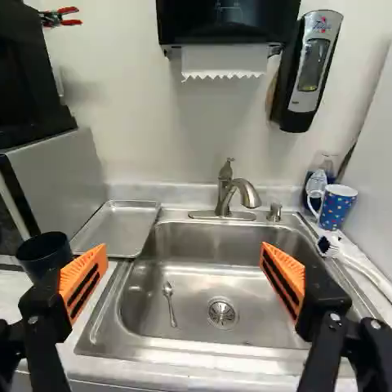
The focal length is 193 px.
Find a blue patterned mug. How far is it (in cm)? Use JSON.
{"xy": [337, 206], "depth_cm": 56.9}
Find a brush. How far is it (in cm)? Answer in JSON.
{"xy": [371, 277], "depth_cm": 44.7}
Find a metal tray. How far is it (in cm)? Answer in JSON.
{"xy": [118, 227], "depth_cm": 65.7}
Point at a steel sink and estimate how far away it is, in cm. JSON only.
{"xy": [191, 281], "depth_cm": 69.1}
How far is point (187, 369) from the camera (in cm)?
32.0
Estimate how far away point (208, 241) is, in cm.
68.8
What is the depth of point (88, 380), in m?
0.327
